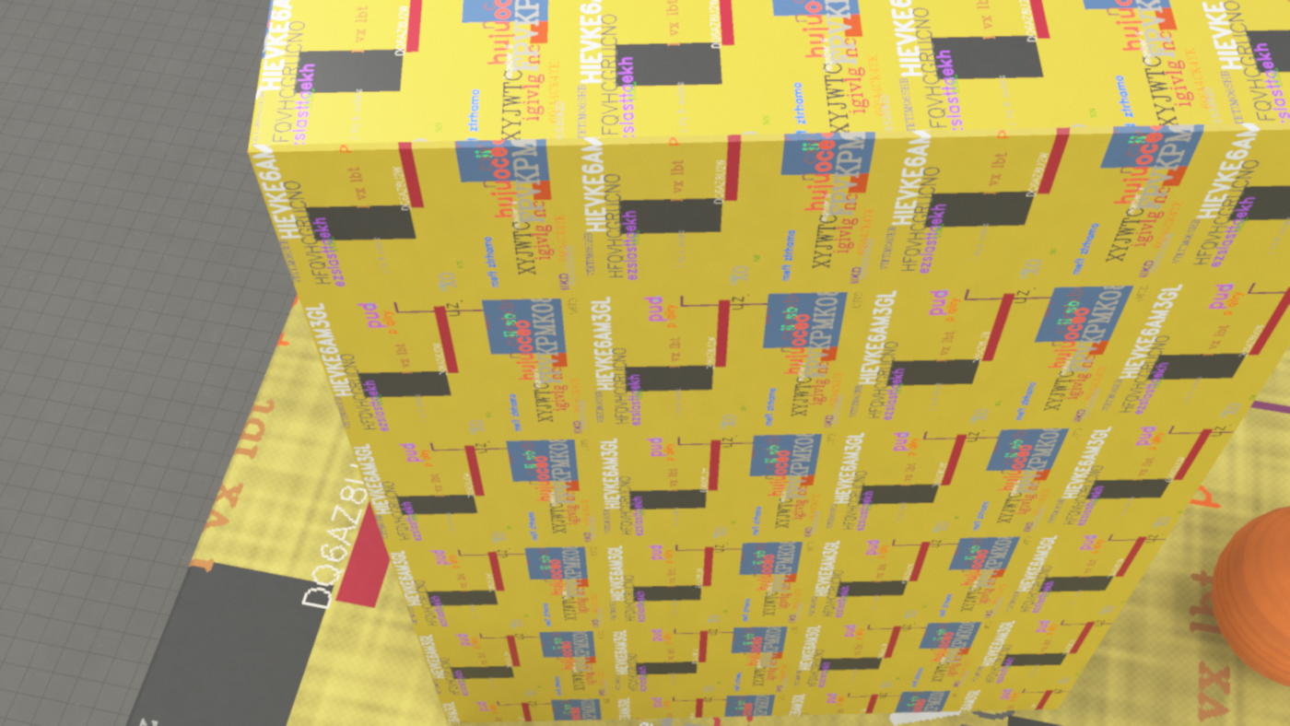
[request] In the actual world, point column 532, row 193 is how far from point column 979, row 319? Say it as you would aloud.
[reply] Ninety-three millimetres.
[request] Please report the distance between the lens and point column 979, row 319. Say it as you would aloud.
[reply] Two hundred ninety-six millimetres.
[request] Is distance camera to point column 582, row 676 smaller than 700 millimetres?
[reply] Yes.
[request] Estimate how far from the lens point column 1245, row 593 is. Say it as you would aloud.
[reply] Four hundred sixty-two millimetres.
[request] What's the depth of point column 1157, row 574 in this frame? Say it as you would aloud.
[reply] Five hundred eleven millimetres.
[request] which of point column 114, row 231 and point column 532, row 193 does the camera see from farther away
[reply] Point column 114, row 231.
